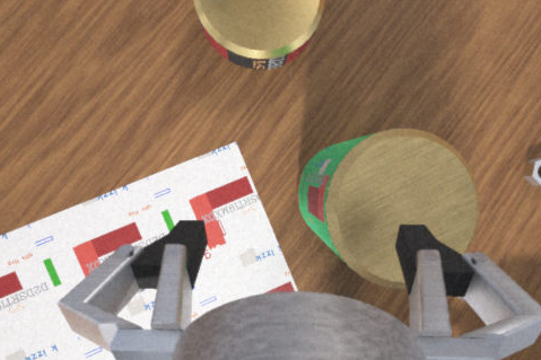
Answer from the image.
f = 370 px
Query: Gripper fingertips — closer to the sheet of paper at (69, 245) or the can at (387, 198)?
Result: the can
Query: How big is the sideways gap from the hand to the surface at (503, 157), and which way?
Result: 0.158 m right
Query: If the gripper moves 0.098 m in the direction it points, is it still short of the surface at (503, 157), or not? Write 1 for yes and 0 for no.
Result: 1
